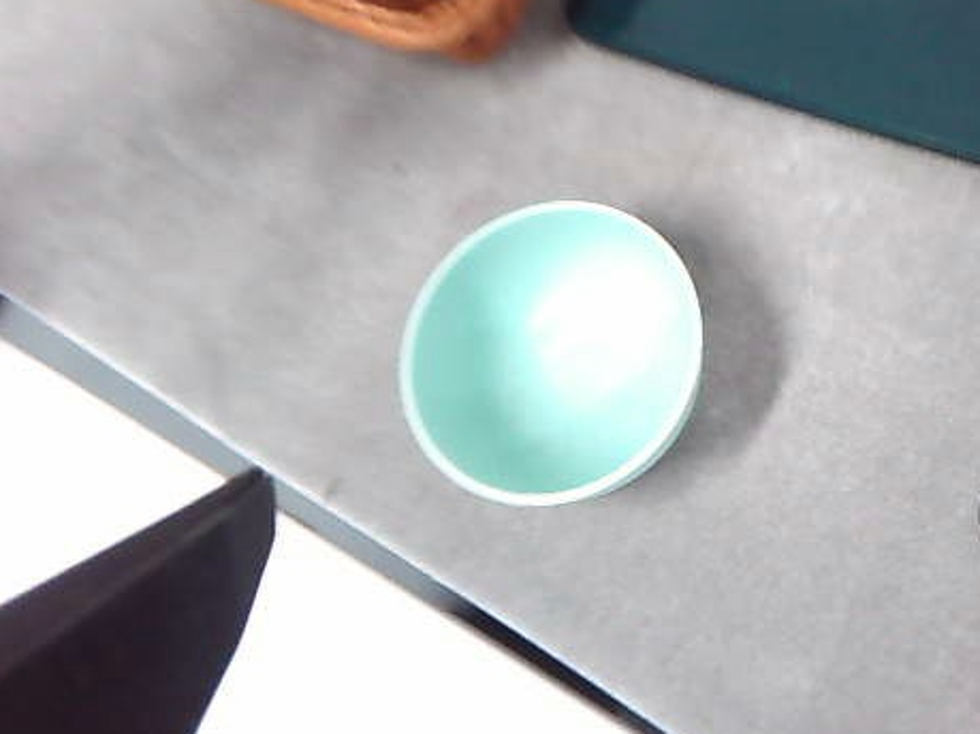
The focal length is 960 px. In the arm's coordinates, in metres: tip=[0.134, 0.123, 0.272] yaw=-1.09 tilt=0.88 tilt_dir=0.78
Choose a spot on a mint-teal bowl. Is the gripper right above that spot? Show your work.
Mint-teal bowl: at (551, 342)
Spot straight below the gripper: (864, 656)
Offset right in the image: about -0.122 m
Offset up in the image: about 0.130 m
Image right, in the arm's axes = (cos(yaw), sin(yaw)) = (cos(-1.09), sin(-1.09)) = (0.462, -0.887)
Image up, in the arm's axes = (-sin(yaw), cos(yaw)) = (0.887, 0.462)
Move = offset right * image right + offset up * image up = -0.122 * (0.462, -0.887) + 0.130 * (0.887, 0.462) = (0.059, 0.168) m
New position = tip + move = (0.134, 0.123) + (0.059, 0.168) = (0.193, 0.291) m
Length of the move = sqrt(0.059^2 + 0.168^2) = 0.178 m
Lined up (within 0.02 m)? 0.178 >= 0.02, so no
